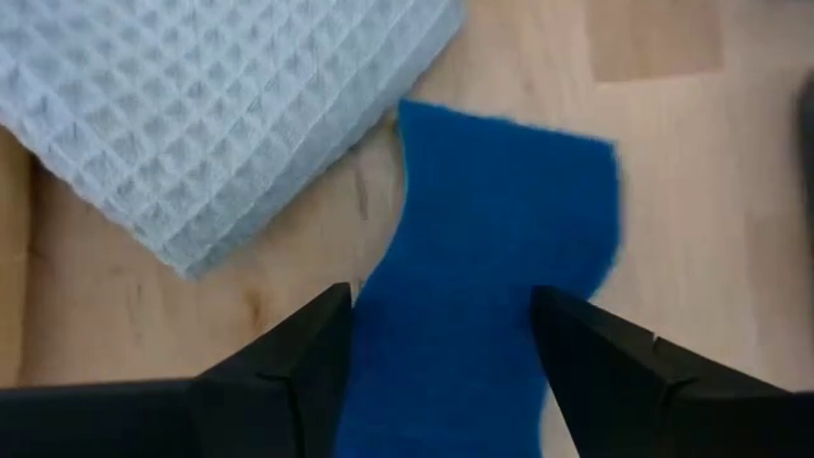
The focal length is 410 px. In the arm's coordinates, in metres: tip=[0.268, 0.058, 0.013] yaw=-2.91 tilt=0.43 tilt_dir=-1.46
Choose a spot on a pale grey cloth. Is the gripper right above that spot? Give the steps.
Pale grey cloth: pixel (216, 115)
Spot straight below the gripper: (445, 299)
Gap right in the picture ≈ -0.054 m
Gap up in the picture ≈ 0.042 m
Picture right, in the arm's axes = (cos(yaw), sin(yaw)) = (cos(-2.91), sin(-2.91)) = (-0.973, -0.230)
Picture up, in the arm's axes = (-sin(yaw), cos(yaw)) = (0.230, -0.973)
Move = gap right · picture right + gap up · picture up = -0.054 · (-0.973, -0.230) + 0.042 · (0.230, -0.973) = (0.062, -0.028) m
Goal = tip + move = (0.268, 0.058) + (0.062, -0.028) = (0.330, 0.030) m
Length of the move = √(0.062² + (-0.028)²) = 0.068 m
Lined up (within 0.02 m)? 0.068 ≥ 0.02, so no
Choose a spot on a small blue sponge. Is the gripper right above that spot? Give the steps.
Small blue sponge: pixel (496, 218)
Spot straight below the gripper: (445, 299)
Gap right in the picture ≈ 0.015 m
Gap up in the picture ≈ 0.023 m
Picture right, in the arm's axes = (cos(yaw), sin(yaw)) = (cos(-2.91), sin(-2.91)) = (-0.973, -0.230)
Picture up, in the arm's axes = (-sin(yaw), cos(yaw)) = (0.230, -0.973)
Move = gap right · picture right + gap up · picture up = 0.015 · (-0.973, -0.230) + 0.023 · (0.230, -0.973) = (-0.009, -0.026) m
Goal = tip + move = (0.268, 0.058) + (-0.009, -0.026) = (0.259, 0.032) m
Length of the move = √((-0.009)² + (-0.026)²) = 0.028 m
Lined up (within 0.02 m)? 0.028 ≥ 0.02, so no
